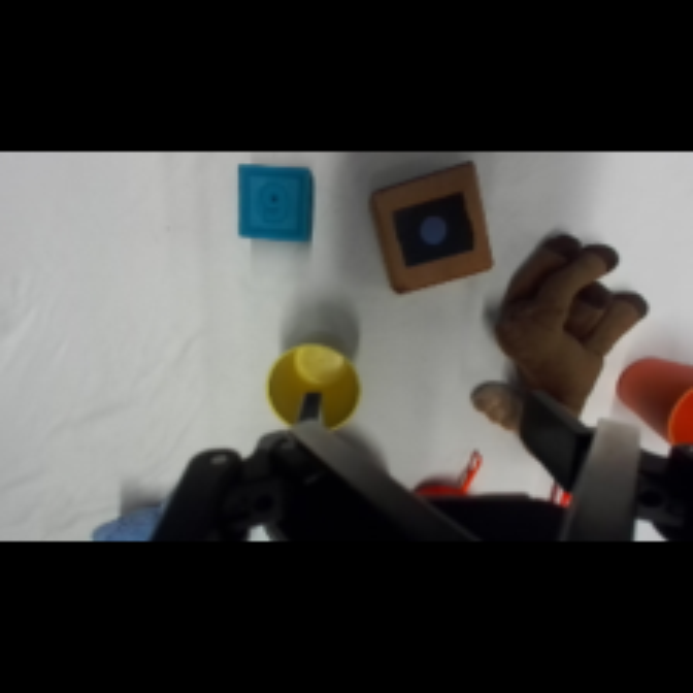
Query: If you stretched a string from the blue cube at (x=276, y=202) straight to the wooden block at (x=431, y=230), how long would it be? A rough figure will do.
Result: 13 cm
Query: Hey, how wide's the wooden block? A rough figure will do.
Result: 9 cm
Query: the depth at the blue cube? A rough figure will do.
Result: 30 cm
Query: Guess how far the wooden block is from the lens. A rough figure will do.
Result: 32 cm
